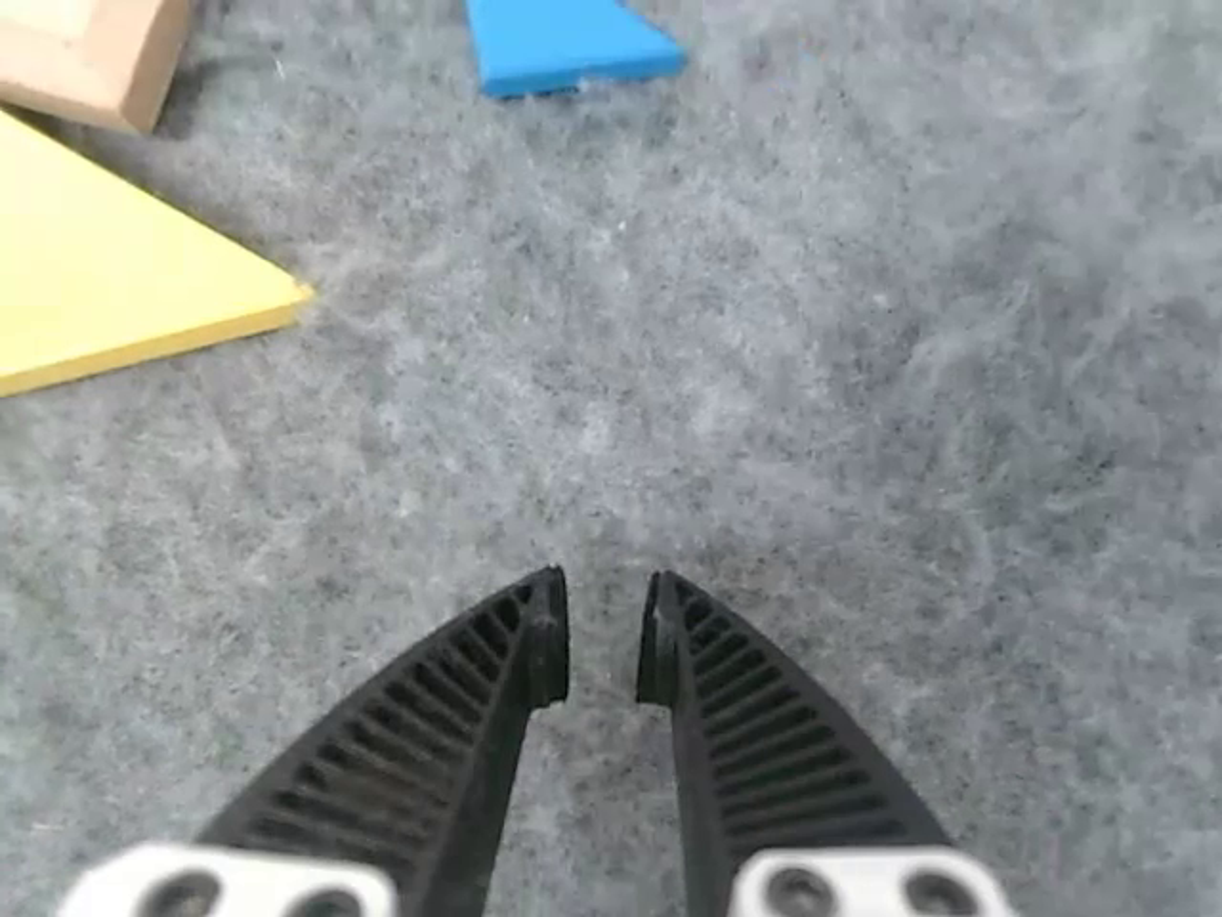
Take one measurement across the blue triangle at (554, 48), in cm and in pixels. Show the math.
True span ≈ 3.4 cm
Endpoints: (474, 48), (682, 48)
Span in pixels = 682 - 474 = 208 px
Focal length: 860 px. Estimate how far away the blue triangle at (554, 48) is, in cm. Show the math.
Distance from the camera = focal length · true span / span in pixels = 860 · 3.4 / 208 = 14.1 cm
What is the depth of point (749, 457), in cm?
14.3
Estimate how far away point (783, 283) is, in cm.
14.8
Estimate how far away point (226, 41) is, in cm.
14.6
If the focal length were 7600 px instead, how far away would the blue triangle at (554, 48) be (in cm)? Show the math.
Distance from the camera = focal length · true span / span in pixels = 7600 · 3.4 / 208 = 124.2 cm
